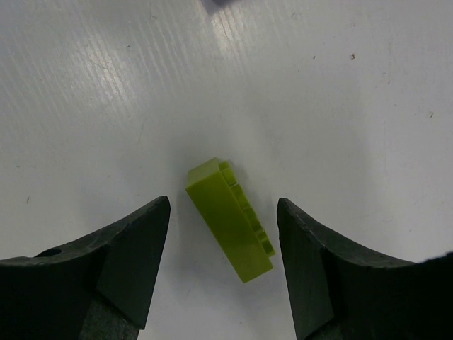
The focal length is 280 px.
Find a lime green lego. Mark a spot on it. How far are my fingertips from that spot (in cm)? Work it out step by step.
Where the fingertips would meet: at (222, 203), depth ≈ 14.9 cm
Lime green lego: at (219, 198), depth ≈ 13.7 cm
Ahead = object depth - fingertip depth = 13.7 - 14.9 = -1.2 cm
Right of the fingertips ≈ -0.1 cm
Down from the fingertips ≈ -0.4 cm
Straight-line distance = √(ahead² + right² + down²) = √((-1.2)² + (-0.1)² + (-0.4)²) = 1.3 cm
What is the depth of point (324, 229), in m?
0.098
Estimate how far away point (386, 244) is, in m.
0.188
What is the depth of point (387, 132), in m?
0.167
